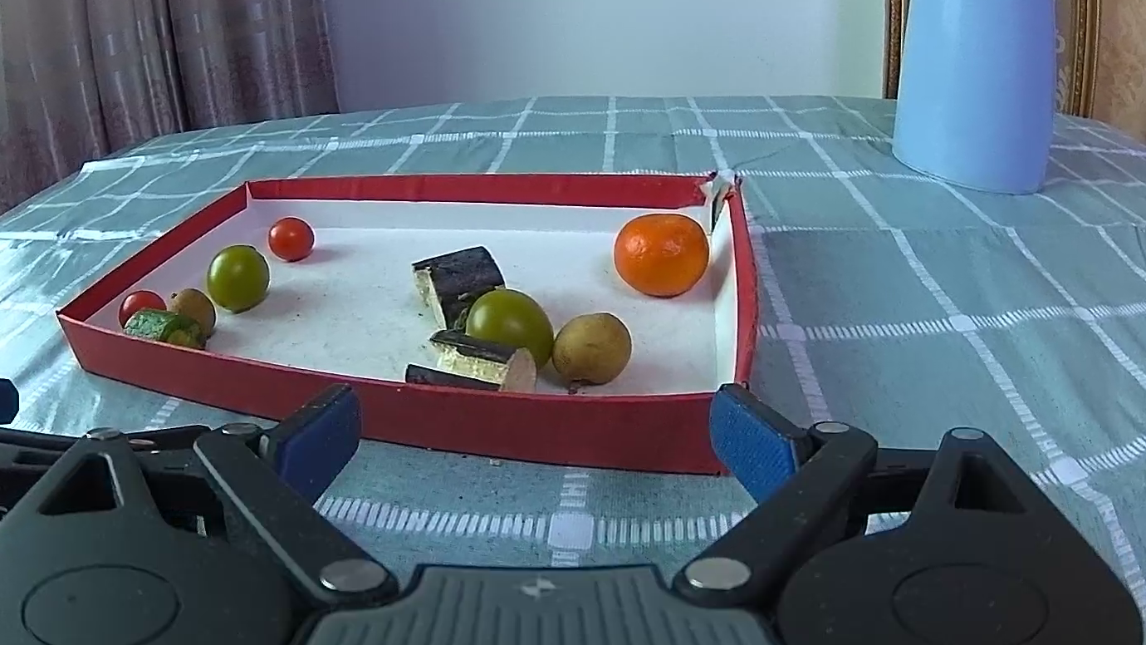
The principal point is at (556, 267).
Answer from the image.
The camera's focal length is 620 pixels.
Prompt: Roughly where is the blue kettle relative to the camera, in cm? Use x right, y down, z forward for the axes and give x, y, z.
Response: (33.6, -9.8, 38.6)

